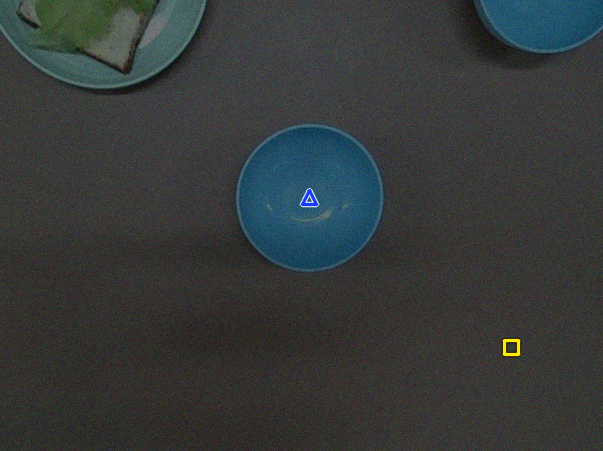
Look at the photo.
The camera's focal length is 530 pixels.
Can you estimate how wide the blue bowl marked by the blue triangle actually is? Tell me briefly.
roughly 0.135 meters
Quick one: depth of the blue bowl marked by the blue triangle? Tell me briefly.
0.514 meters, roughly.
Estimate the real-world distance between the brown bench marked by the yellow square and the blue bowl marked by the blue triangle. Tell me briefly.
Close to 0.284 meters.
